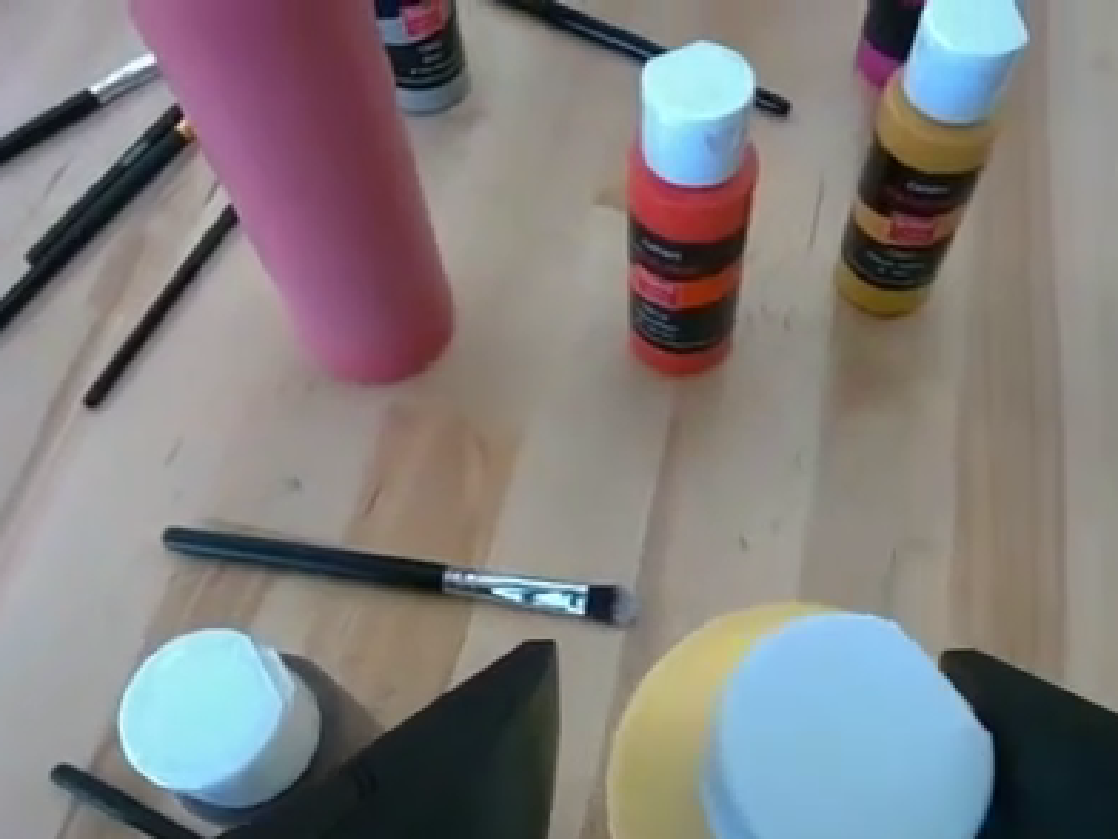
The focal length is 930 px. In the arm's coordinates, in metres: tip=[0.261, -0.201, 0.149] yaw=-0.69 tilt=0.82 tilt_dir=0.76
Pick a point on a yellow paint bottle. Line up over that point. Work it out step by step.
Yellow paint bottle: at (799, 809)
Going straight down, the gripper lands at: (752, 683)
Error right in the image ≈ 0.000 m
Error up in the image ≈ -0.017 m
Image right, in the arm's axes = (cos(yaw), sin(yaw)) = (cos(-0.69), sin(-0.69)) = (0.771, -0.637)
Image up, in the arm's axes = (-sin(yaw), cos(yaw)) = (0.637, 0.771)
Move = error right × image right + error up × image up = 0.000 × (0.771, -0.637) + (-0.017) × (0.637, 0.771) = (-0.011, -0.013) m
Goal = tip + move = (0.261, -0.201) + (-0.011, -0.013) = (0.250, -0.214) m
Length of the move = √((-0.011)² + (-0.013)²) = 0.017 m
Lined up before moving (within 0.02 m)? 0.017 < 0.02, so yes
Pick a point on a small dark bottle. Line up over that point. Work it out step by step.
Small dark bottle: at (218, 723)
Going straight down, the gripper lands at: (752, 683)
Error right in the image ≈ -0.077 m
Error up in the image ≈ 0.005 m (measured parallel to the ground, though from here the point appears below the landing spot)
Image right, in the arm's axes = (cos(yaw), sin(yaw)) = (cos(-0.69), sin(-0.69)) = (0.771, -0.637)
Image up, in the arm's axes = (-sin(yaw), cos(yaw)) = (0.637, 0.771)
Move = error right × image right + error up × image up = -0.077 × (0.771, -0.637) + 0.005 × (0.637, 0.771) = (-0.056, 0.053) m
Goal = tip + move = (0.261, -0.201) + (-0.056, 0.053) = (0.205, -0.148) m
Length of the move = √((-0.056)² + 0.053²) = 0.077 m
Lined up before moving (within 0.02 m)? 0.077 ≥ 0.02, so no
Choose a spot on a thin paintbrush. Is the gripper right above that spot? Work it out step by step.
Thin paintbrush: at (389, 575)
Going straight down, the gripper lands at: (752, 683)
Error right in the image ≈ -0.071 m
Error up in the image ≈ 0.071 m
Image right, in the arm's axes = (cos(yaw), sin(yaw)) = (cos(-0.69), sin(-0.69)) = (0.771, -0.637)
Image up, in the arm's axes = (-sin(yaw), cos(yaw)) = (0.637, 0.771)
Move = error right × image right + error up × image up = -0.071 × (0.771, -0.637) + 0.071 × (0.637, 0.771) = (-0.010, 0.100) m
Goal = tip + move = (0.261, -0.201) + (-0.010, 0.100) = (0.251, -0.101) m
Length of the move = √((-0.010)² + 0.100²) = 0.100 m
Lined up (within 0.02 m)? 0.100 ≥ 0.02, so no
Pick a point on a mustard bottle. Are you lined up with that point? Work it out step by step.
Mustard bottle: at (922, 161)
Going straight down, the gripper lands at: (752, 683)
Error right in the image ≈ 0.068 m
Error up in the image ≈ 0.166 m
Image right, in the arm's axes = (cos(yaw), sin(yaw)) = (cos(-0.69), sin(-0.69)) = (0.771, -0.637)
Image up, in the arm's axes = (-sin(yaw), cos(yaw)) = (0.637, 0.771)
Move = error right × image right + error up × image up = 0.068 × (0.771, -0.637) + 0.166 × (0.637, 0.771) = (0.158, 0.085) m
Goal = tip + move = (0.261, -0.201) + (0.158, 0.085) = (0.419, -0.116) m
Length of the move = √(0.158² + 0.085²) = 0.179 m
Lined up (within 0.02 m)? 0.179 ≥ 0.02, so no
